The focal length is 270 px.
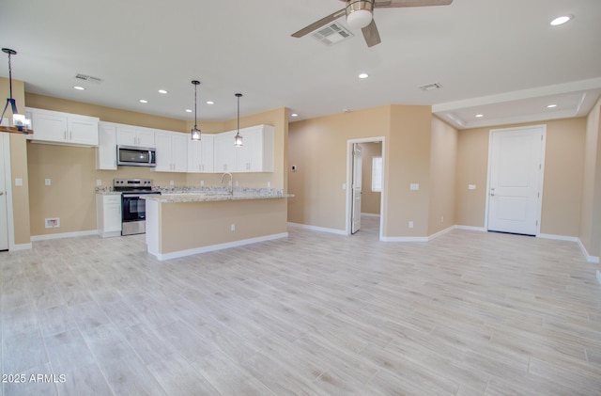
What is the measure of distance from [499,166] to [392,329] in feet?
20.4

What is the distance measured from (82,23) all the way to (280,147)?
3.61 metres

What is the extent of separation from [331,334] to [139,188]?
593 centimetres

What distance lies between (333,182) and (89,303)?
4.86 meters

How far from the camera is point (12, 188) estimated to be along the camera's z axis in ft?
14.2

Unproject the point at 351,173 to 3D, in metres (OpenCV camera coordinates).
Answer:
(1.17, -0.56, 6.12)

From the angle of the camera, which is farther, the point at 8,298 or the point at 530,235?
the point at 530,235

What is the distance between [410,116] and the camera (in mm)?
5395

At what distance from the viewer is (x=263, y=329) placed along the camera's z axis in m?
2.27

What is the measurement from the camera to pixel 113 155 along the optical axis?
5.73 meters

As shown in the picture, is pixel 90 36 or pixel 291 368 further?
pixel 90 36

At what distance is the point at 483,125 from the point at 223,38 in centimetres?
650

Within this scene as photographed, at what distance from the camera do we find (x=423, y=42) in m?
2.96

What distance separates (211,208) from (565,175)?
7.33m

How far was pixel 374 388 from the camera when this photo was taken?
1.64m

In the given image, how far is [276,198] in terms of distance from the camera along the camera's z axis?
5625 millimetres

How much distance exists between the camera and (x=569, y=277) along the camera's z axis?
3.58 metres

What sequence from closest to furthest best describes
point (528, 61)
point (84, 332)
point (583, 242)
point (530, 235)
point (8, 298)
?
point (84, 332) < point (8, 298) < point (528, 61) < point (583, 242) < point (530, 235)

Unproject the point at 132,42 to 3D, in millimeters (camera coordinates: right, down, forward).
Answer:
(-1913, -1769, 3062)

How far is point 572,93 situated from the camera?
4.07 metres

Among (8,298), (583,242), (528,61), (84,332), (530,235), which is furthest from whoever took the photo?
(530,235)

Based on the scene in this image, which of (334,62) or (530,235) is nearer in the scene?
(334,62)

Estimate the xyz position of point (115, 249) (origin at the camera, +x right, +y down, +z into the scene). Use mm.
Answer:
(-3208, 893, 4641)
